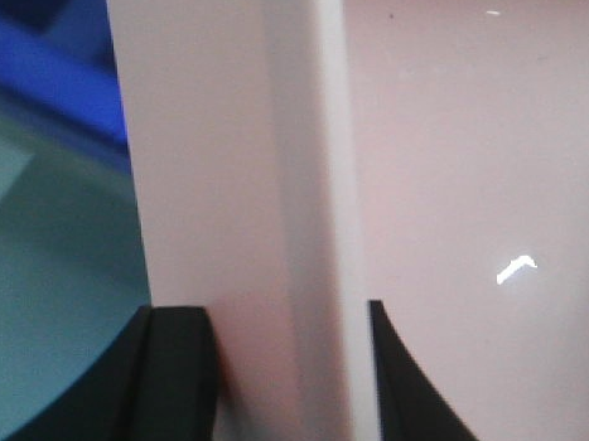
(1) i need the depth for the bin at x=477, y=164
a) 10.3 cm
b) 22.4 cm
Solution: b)
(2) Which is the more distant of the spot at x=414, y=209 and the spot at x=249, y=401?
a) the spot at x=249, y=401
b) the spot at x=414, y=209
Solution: b)
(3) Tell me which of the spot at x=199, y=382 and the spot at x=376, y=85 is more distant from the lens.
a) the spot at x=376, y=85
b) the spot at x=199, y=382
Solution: a)
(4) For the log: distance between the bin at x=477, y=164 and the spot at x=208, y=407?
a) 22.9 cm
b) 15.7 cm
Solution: b)
